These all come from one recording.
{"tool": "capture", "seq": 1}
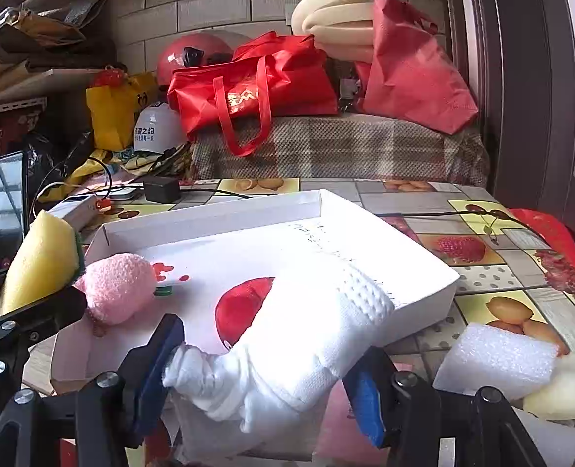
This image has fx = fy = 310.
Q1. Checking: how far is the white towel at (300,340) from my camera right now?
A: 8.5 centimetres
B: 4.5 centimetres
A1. A: 8.5 centimetres

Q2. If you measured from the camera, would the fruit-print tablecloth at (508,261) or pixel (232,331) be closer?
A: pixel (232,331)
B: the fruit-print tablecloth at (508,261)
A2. A: pixel (232,331)

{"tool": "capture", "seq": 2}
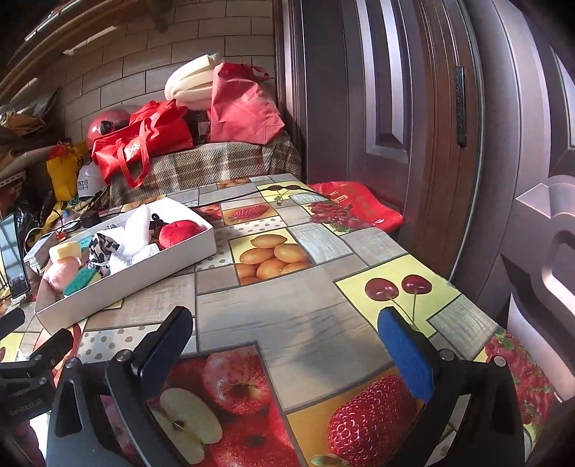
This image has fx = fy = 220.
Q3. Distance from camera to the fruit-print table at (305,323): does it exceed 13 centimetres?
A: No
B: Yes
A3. B: Yes

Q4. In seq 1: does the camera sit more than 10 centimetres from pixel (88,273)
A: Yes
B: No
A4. A: Yes

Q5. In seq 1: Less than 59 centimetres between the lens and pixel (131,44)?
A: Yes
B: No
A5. B: No

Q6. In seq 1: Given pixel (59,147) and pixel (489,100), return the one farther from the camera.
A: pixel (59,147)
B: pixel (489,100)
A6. A: pixel (59,147)

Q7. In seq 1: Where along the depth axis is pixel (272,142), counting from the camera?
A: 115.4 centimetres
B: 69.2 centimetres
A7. B: 69.2 centimetres

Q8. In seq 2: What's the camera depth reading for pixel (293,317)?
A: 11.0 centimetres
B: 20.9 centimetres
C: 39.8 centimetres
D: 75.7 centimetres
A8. B: 20.9 centimetres

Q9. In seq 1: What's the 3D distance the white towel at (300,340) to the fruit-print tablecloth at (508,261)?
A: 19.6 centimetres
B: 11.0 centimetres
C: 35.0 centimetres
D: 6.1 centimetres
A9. C: 35.0 centimetres

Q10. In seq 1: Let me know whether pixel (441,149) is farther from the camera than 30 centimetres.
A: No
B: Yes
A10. B: Yes

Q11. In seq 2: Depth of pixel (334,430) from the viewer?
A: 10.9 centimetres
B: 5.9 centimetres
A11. A: 10.9 centimetres

